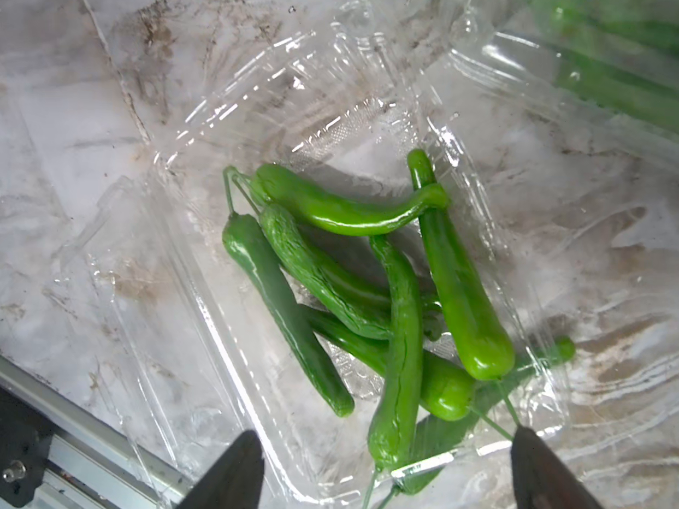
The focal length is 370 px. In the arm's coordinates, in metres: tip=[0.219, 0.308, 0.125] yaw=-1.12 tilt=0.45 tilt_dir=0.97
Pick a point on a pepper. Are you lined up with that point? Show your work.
Pepper: pixel (316, 207)
Where the gripper would land: (426, 349)
Error right in the picture ≈ -0.057 m
Error up in the picture ≈ 0.059 m
Picture right, in the arm's axes = (cos(yaw), sin(yaw)) = (cos(-1.12), sin(-1.12)) = (0.436, -0.900)
Picture up, in the arm's axes = (-sin(yaw), cos(yaw)) = (0.900, 0.436)
Move = error right × picture right + error up × picture up = -0.057 × (0.436, -0.900) + 0.059 × (0.900, 0.436) = (0.028, 0.077) m
New position = tip + move = (0.219, 0.308) + (0.028, 0.077) = (0.247, 0.385) m
Distance to move = √(0.028² + 0.077²) = 0.082 m
Lined up (within 0.02 m)? 0.082 ≥ 0.02, so no
